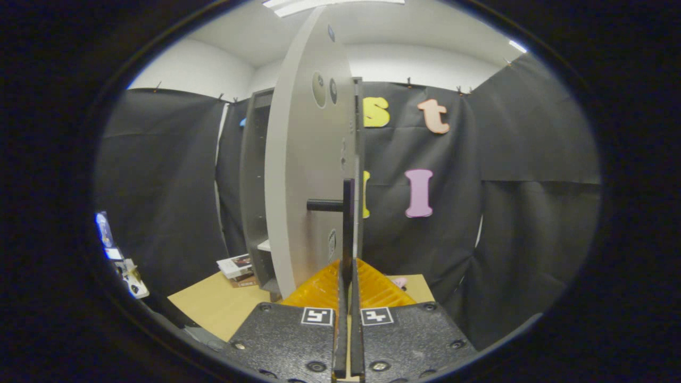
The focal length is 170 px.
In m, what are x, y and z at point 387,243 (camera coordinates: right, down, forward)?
(0.261, 0.332, 1.054)

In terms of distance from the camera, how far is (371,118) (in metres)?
0.974

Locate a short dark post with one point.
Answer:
(324, 205)

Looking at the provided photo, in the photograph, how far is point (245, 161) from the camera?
1.662 feet

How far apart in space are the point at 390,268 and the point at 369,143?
945mm

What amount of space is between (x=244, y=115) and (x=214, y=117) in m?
0.272

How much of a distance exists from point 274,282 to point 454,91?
169.1 cm

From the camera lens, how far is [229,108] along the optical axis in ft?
3.334

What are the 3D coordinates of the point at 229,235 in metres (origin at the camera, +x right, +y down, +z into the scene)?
(-0.877, 0.323, 1.071)

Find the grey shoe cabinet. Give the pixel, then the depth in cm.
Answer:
(254, 186), 56.0 cm

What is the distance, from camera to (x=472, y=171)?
2.943 feet

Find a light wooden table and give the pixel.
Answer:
[213,306]

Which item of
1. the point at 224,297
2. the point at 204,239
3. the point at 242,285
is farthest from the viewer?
the point at 204,239

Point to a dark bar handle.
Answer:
[346, 223]

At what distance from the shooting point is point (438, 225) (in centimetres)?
99.0

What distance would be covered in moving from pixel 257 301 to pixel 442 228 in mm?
1125

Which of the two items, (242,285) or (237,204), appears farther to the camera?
(237,204)

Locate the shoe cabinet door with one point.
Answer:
(306, 175)

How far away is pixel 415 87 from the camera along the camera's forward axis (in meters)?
0.891

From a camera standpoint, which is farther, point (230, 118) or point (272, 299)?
point (230, 118)

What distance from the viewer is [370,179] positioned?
1.020m

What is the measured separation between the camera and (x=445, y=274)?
39.97 inches
